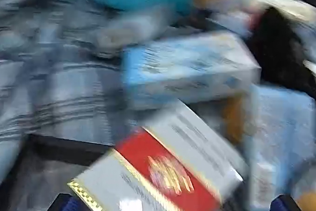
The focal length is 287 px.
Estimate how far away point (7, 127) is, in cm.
14.8
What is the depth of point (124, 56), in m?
0.219
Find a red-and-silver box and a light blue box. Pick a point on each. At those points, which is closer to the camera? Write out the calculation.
Red-and-silver box: pixel (161, 183), depth ≈ 13.6 cm
Light blue box: pixel (188, 71), depth ≈ 19.2 cm
Comparison: 13.6 < 19.2
Answer: red-and-silver box
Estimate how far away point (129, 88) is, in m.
0.191
